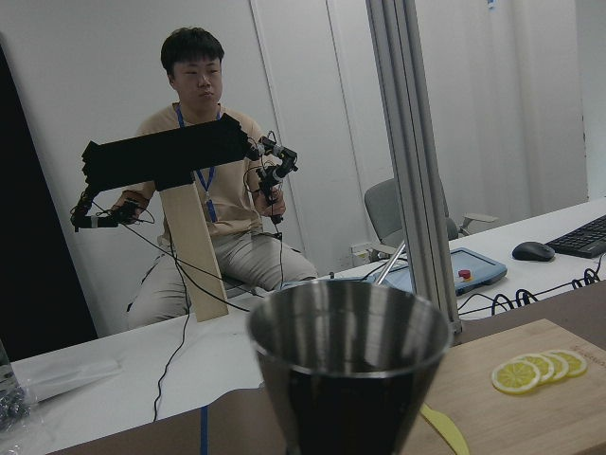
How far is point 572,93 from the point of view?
2.202 m

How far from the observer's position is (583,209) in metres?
1.534

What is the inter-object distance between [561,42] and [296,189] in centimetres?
156.5

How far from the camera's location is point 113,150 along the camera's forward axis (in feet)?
3.762

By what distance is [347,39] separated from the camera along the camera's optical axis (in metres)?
2.545

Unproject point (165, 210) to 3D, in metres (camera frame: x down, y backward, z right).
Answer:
(-0.052, -1.206, -0.379)

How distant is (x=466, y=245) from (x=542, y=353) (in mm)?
876

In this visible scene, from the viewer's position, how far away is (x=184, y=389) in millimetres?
946

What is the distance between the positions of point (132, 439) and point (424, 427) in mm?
415

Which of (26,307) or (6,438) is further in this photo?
(26,307)

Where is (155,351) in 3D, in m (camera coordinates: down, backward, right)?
(0.319, -1.157, -0.388)

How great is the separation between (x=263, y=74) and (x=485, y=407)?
89.54 inches

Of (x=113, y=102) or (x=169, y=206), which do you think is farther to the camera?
(x=113, y=102)

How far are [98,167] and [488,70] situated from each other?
2.358 metres

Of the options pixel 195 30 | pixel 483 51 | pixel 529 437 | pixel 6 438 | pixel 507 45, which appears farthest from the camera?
pixel 483 51

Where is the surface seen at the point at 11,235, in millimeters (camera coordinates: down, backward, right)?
(28, -2198, -1461)

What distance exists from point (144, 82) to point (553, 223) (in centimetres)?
204.1

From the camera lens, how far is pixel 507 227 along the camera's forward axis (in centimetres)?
151.4

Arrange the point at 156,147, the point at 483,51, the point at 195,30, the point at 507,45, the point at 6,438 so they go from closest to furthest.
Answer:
the point at 6,438
the point at 156,147
the point at 195,30
the point at 507,45
the point at 483,51

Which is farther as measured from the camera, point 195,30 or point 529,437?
point 195,30

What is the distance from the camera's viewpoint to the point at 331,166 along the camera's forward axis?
2.668 meters

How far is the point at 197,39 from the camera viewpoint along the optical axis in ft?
4.724

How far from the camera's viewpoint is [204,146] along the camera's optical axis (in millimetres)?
1191
